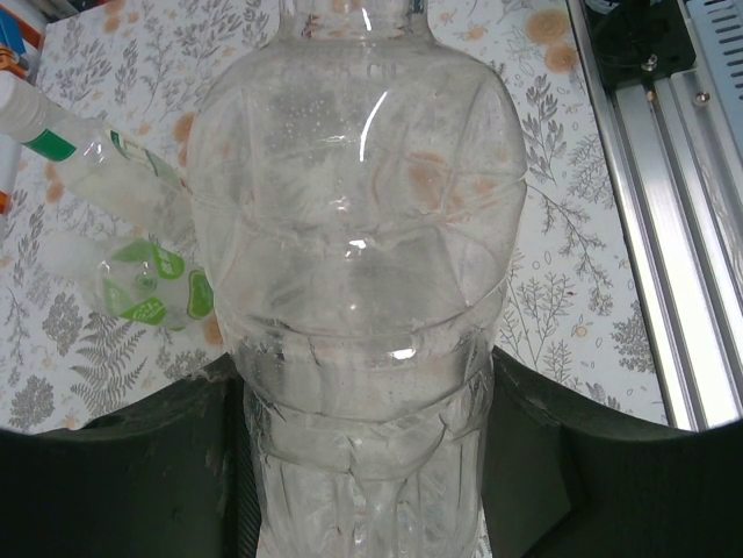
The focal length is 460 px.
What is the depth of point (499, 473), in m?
0.103
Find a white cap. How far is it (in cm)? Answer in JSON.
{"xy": [71, 256], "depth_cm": 31.9}
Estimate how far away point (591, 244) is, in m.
0.363
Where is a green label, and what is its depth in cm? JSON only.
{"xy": [50, 145], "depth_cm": 34.6}
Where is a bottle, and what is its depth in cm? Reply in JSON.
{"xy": [101, 165], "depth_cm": 37.7}
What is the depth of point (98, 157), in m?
0.373
